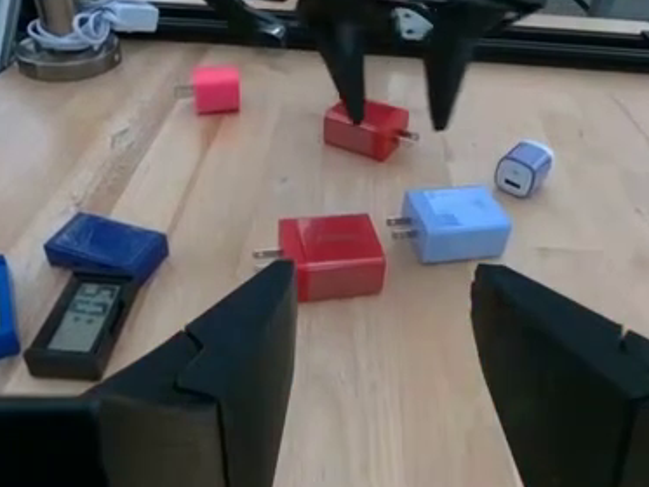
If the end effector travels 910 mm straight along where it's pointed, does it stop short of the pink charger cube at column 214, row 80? no
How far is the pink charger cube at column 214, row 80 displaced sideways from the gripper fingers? left by 10.9 cm
